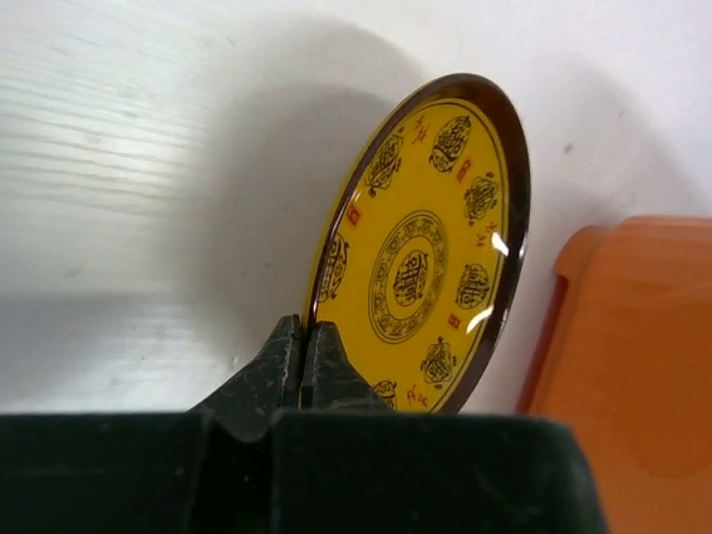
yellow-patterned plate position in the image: (420, 253)
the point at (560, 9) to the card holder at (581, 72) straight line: not in the image
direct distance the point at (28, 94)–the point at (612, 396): 30 cm
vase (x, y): not visible
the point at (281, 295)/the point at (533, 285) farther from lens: the point at (533, 285)
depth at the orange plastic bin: 27 cm
